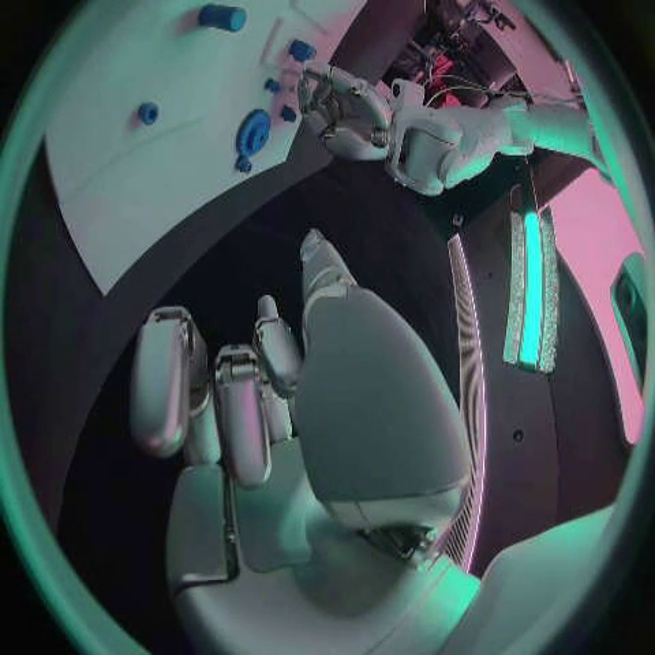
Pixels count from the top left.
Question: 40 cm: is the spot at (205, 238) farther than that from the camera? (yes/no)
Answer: No.

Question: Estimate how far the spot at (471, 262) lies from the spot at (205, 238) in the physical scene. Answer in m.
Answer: About 2.648 m.

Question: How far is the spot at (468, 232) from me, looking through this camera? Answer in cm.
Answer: About 207.0 cm.

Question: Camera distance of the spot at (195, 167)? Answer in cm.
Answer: About 15.4 cm.

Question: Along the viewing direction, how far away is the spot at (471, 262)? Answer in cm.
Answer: About 181.9 cm.

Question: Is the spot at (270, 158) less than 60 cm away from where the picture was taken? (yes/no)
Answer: Yes.

